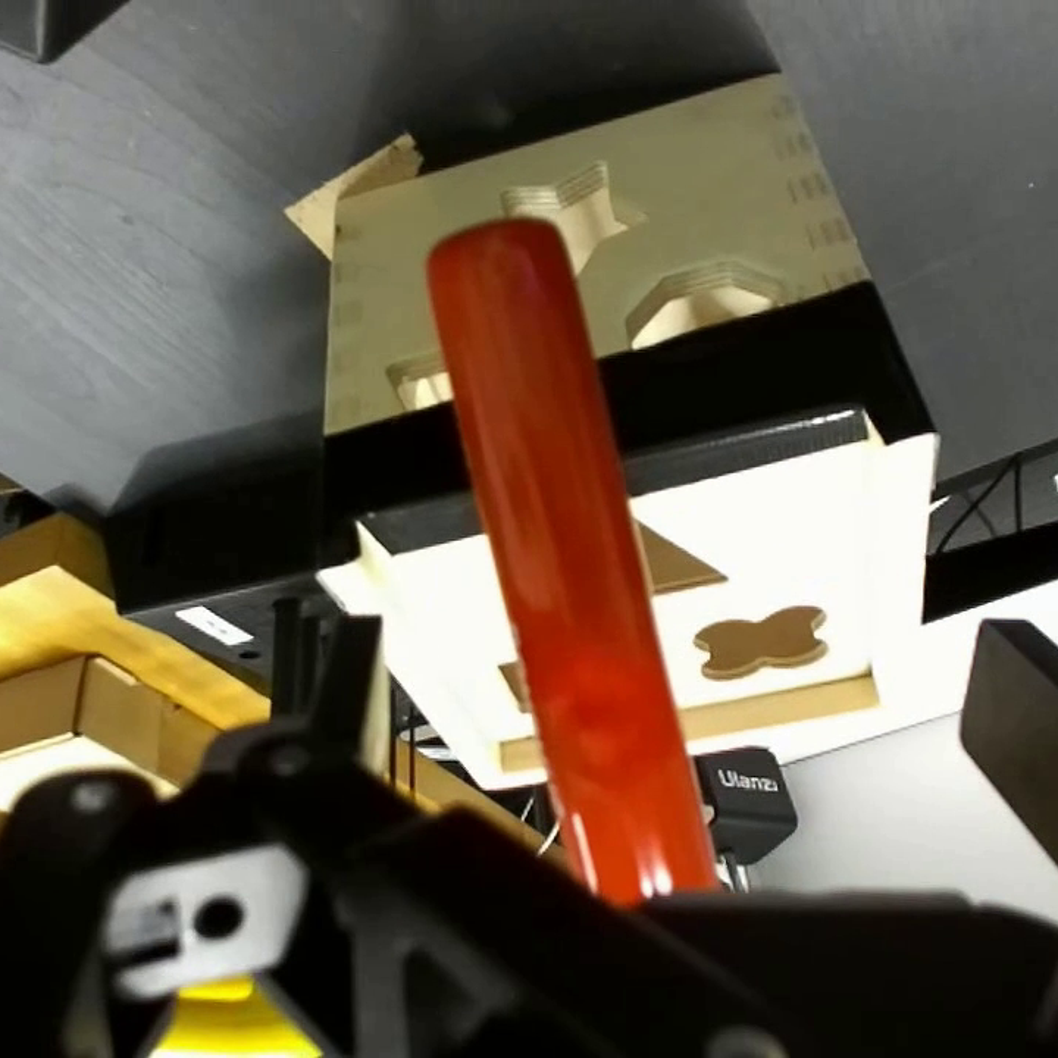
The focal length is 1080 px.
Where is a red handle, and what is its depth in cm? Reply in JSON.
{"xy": [503, 296], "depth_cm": 13.8}
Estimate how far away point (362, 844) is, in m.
0.096
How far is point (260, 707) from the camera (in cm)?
56.0
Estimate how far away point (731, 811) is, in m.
0.838
